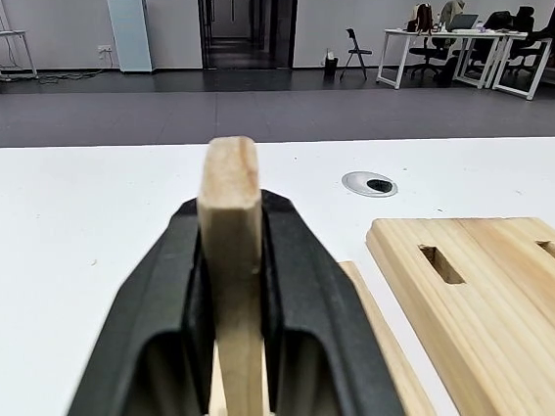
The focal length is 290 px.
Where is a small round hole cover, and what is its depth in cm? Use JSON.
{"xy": [364, 183], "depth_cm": 35.0}
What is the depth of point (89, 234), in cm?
26.4
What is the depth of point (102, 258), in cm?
23.7
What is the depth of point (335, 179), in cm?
35.7
